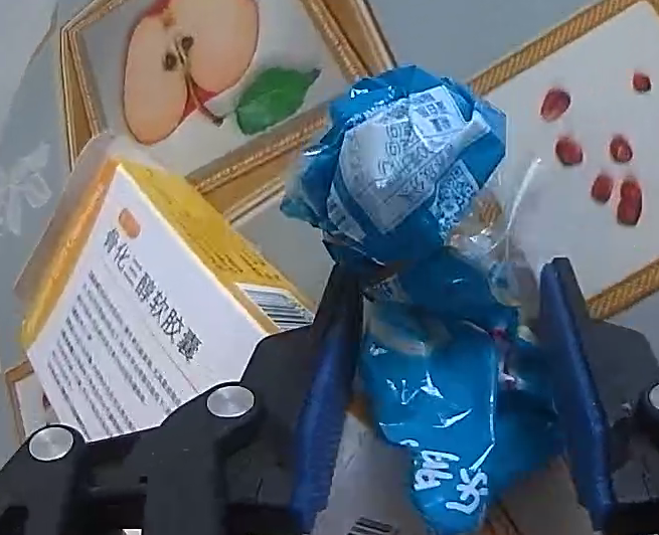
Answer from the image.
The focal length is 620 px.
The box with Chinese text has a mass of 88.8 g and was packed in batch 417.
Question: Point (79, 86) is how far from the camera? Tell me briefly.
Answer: Depth: 240 millimeters.

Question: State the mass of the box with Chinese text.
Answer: 88.8 g

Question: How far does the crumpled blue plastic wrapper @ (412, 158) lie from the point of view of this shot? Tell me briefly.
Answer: The camera is 82 millimeters from the crumpled blue plastic wrapper @ (412, 158).

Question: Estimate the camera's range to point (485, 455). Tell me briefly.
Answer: Roughly 94 millimeters from the viewpoint.

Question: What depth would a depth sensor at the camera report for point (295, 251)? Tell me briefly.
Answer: Roughly 166 millimeters from the viewpoint.

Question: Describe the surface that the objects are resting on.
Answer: They are resting on a light surface printed with pictures of fruit in gold-coloured frames.

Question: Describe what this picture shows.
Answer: A gripper with dark blue-lined jaws is positioned around crumpled blue plastic packaging, with a white and yellow box beside it on a fruit-patterned surface.

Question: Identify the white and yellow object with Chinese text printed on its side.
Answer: It is a box of softgel capsules, as its Chinese label says.

